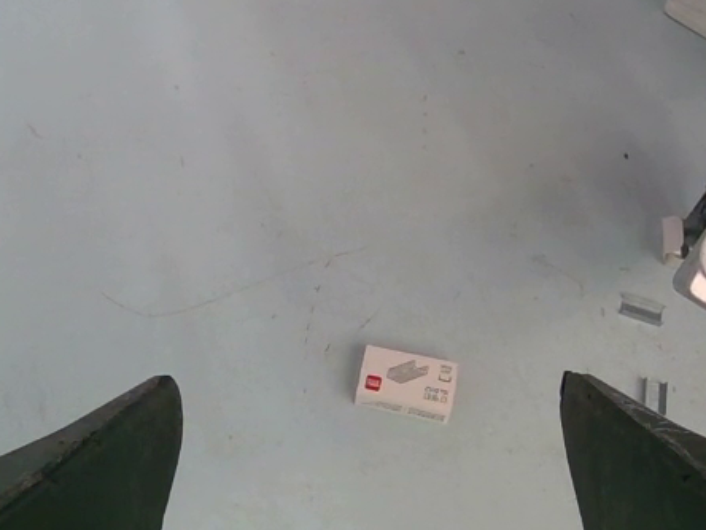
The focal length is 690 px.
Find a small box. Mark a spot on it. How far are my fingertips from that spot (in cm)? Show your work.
Where the fingertips would meet: pixel (370, 388), depth ≈ 14.9 cm
Small box: pixel (409, 382), depth ≈ 38.6 cm
Ahead = object depth − fingertip depth = 38.6 − 14.9 = 23.7 cm
Right of the fingertips ≈ 2.0 cm
Down from the fingertips ≈ 2.5 cm
Distance = √(ahead² + right² + down²) = √(23.7² + 2.0² + 2.5²) = 23.9 cm
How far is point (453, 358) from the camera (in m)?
0.412
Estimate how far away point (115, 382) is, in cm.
39.2
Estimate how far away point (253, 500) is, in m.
0.368
